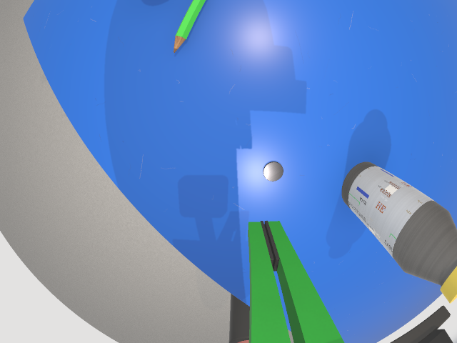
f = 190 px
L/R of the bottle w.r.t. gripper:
right
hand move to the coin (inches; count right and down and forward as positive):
0.8, -0.3, 2.9
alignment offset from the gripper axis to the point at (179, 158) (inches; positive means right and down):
-2.5, -0.8
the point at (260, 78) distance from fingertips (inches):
4.5
